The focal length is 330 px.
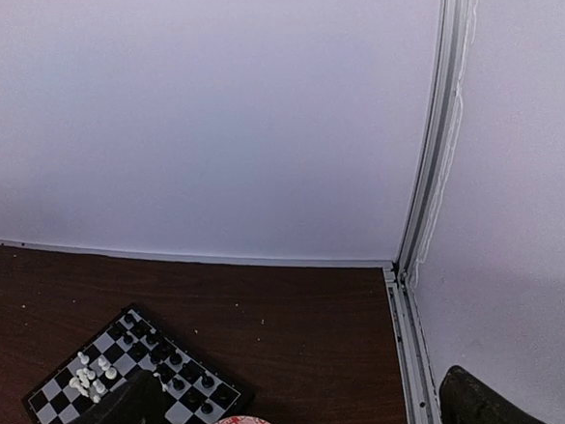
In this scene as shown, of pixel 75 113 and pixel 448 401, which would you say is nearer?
pixel 448 401

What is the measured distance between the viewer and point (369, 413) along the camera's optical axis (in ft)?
1.26

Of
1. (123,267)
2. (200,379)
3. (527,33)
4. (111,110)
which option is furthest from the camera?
(123,267)

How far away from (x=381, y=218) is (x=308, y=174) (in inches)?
6.39

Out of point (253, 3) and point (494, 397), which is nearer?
point (494, 397)

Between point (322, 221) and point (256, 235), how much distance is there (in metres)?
0.13

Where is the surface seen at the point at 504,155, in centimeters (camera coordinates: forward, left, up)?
(27.9, -22.6, 5.9)

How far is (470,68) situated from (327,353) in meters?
0.46

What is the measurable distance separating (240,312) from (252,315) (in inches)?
0.84

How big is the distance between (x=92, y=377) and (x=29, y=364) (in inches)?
6.54

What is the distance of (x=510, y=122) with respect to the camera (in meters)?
0.26

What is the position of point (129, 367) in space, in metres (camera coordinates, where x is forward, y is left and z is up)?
(0.431, 0.238, -0.238)

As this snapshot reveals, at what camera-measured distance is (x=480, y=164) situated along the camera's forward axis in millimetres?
336

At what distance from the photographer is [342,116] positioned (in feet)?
1.55

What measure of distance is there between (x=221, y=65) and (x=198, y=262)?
0.38 meters

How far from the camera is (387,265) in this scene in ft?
2.04

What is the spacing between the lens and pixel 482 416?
2.40 inches

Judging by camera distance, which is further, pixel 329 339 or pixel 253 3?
pixel 329 339

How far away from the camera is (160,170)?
1.822 ft

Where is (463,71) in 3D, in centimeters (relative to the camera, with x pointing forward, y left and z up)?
(36.3, -23.8, 18.8)

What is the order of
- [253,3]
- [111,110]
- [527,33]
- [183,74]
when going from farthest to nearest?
1. [111,110]
2. [183,74]
3. [253,3]
4. [527,33]

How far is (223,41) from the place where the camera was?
0.42 m

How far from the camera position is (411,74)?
1.381 ft
